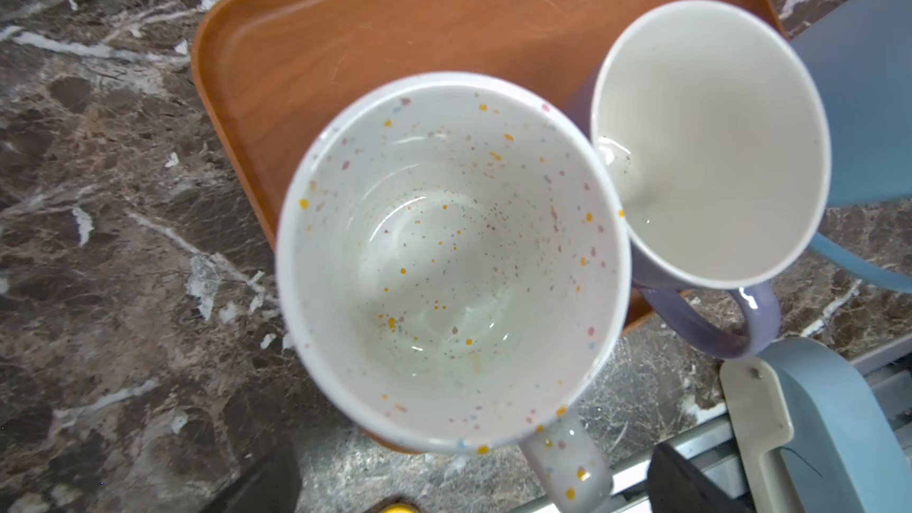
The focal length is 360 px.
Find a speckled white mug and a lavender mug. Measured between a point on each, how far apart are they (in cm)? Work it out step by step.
Speckled white mug: pixel (456, 249), depth ≈ 15.2 cm
Lavender mug: pixel (699, 109), depth ≈ 14.6 cm
Gap in the image plane ≈ 11.4 cm
Depth gap = 15.2 - 14.6 = 0.6 cm
Distance = sqrt(gap in the image plane^2 + depth gap^2) = sqrt(11.4^2 + 0.6^2) = 11.4 cm
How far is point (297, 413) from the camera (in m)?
0.171
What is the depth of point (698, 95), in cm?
14.2
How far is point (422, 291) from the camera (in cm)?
15.4
